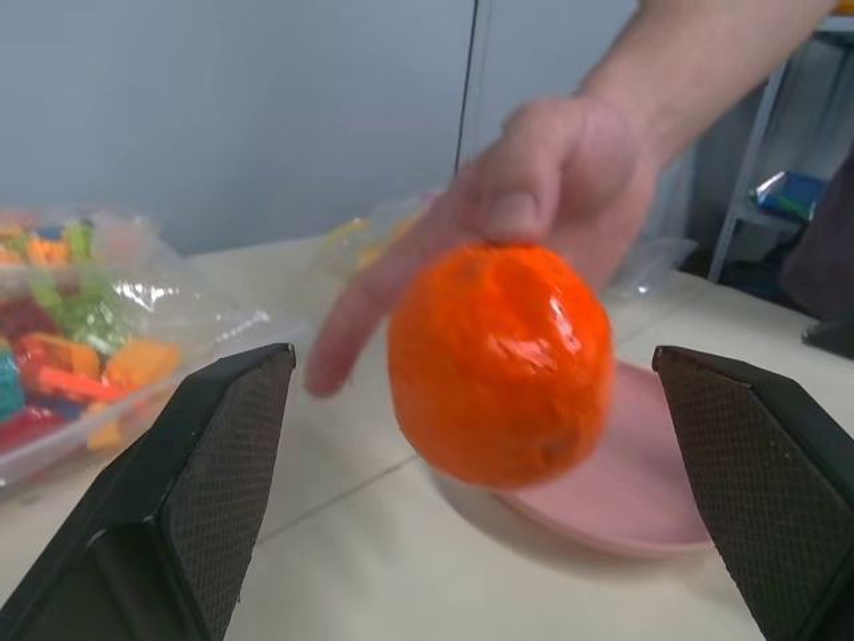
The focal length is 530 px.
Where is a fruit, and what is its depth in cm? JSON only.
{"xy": [502, 353], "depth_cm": 10.0}
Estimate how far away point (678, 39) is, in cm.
22.7
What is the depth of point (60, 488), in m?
0.269
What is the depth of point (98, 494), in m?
0.059
